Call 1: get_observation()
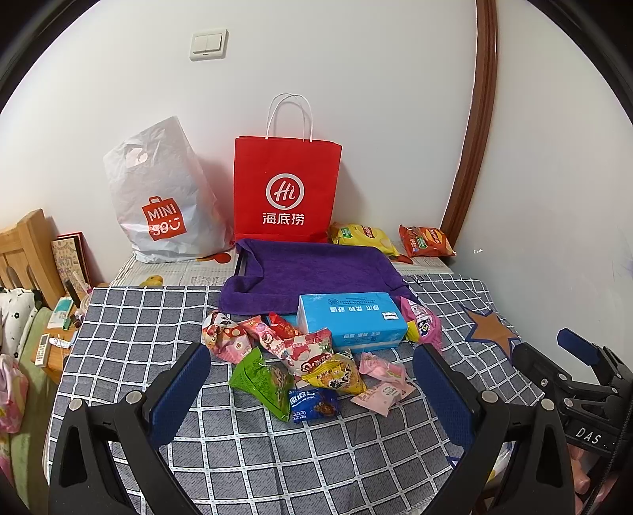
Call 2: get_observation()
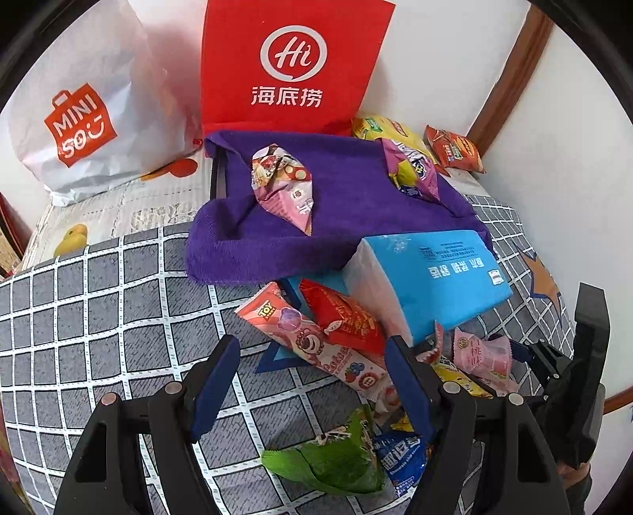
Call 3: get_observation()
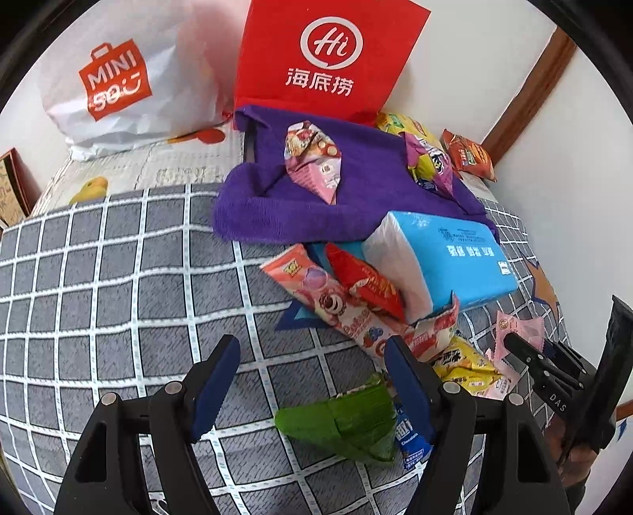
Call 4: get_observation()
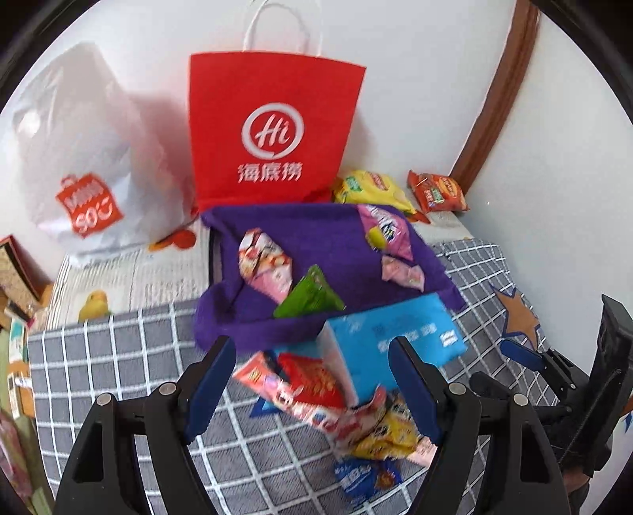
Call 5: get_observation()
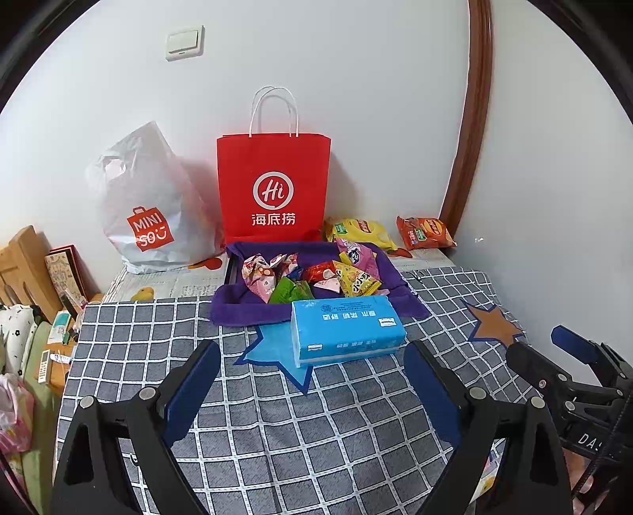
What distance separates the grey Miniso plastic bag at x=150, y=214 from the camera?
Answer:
Approx. 39.6 centimeters.
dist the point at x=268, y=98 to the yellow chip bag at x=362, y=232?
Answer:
Approx. 40.7 centimeters.
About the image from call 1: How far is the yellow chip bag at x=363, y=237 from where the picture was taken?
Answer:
Approx. 63.7 centimeters.
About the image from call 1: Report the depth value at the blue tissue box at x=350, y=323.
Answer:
Approx. 33.7 centimeters.
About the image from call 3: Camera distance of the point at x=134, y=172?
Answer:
Approx. 20.8 centimeters.
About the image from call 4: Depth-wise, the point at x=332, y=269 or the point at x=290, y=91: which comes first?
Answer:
The point at x=290, y=91.
